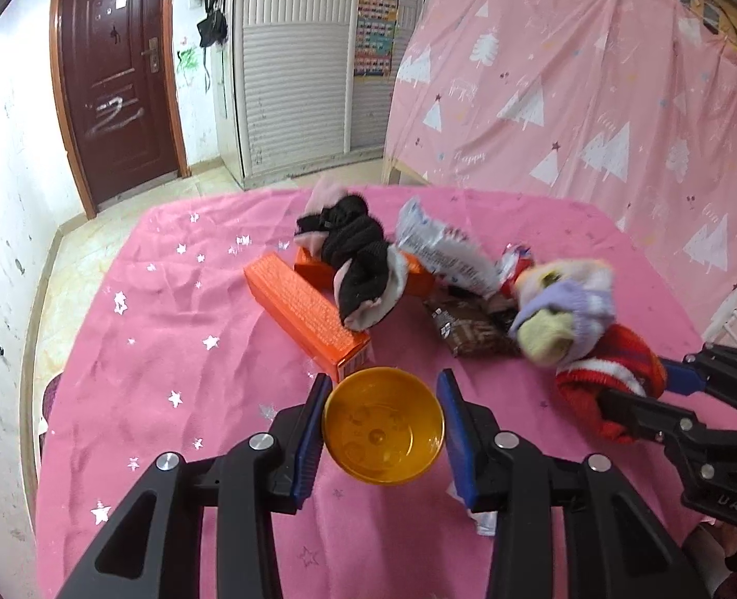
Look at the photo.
The picture puts the black sock @ (357, 266) at a depth of 0.164 meters.
The Euclidean distance from the point at (208, 129) to the black sock @ (357, 266) measures 2.435 meters.
Along the camera's viewing axis, the orange box @ (306, 310) is 0.170 meters out.
From the viewpoint of this photo, the point at (167, 422) is 0.139 meters away.
